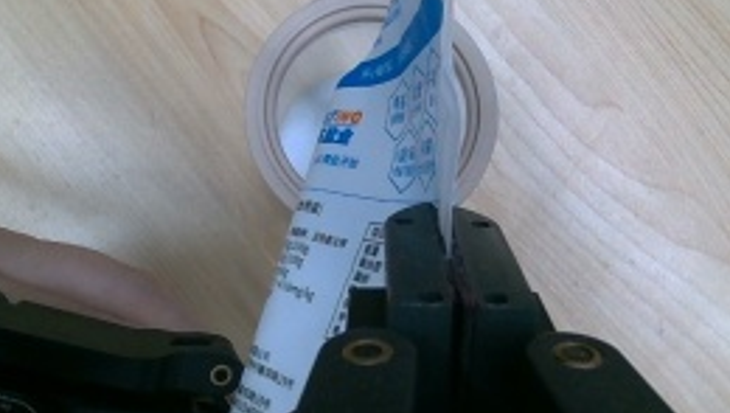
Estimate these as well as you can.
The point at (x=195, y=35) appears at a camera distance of 286mm.
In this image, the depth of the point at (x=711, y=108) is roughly 292mm.
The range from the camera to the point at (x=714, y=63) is 294mm.
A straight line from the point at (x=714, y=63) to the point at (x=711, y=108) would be 22mm long.
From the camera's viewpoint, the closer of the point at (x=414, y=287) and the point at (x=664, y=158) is the point at (x=414, y=287).
